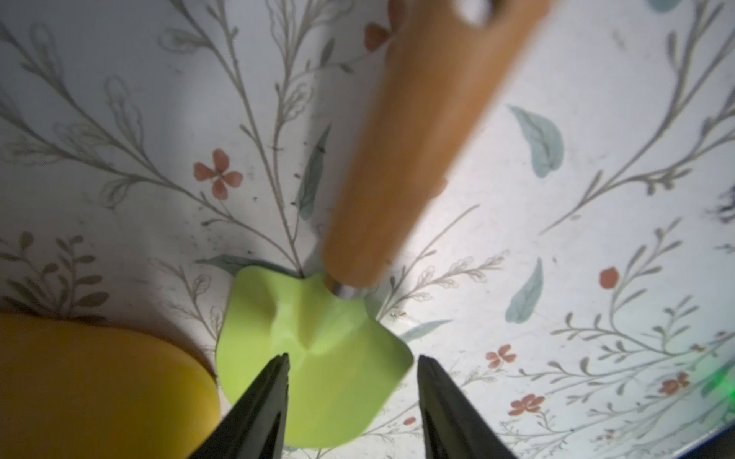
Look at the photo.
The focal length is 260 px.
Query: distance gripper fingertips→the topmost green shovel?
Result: 0.033 meters
